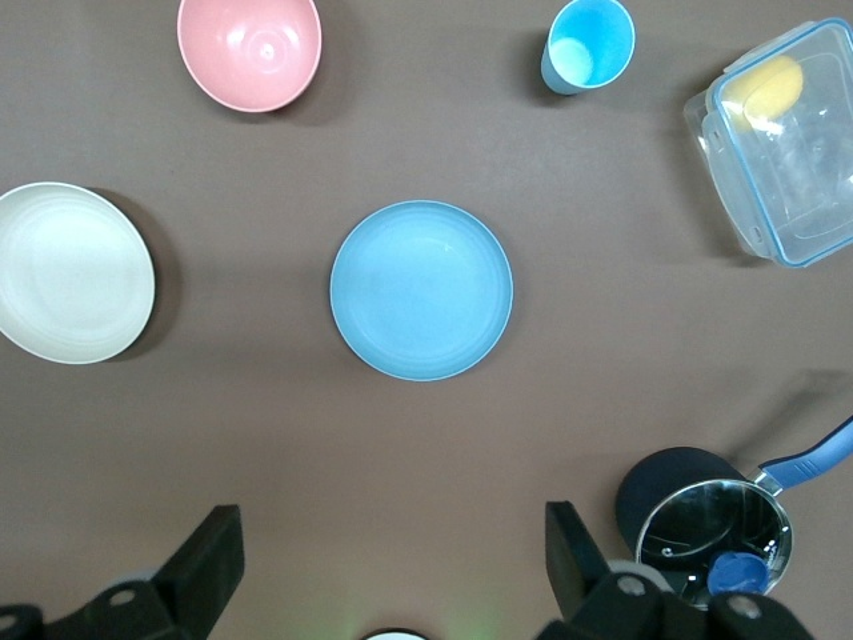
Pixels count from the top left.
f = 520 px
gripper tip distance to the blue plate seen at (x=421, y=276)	42.1 cm
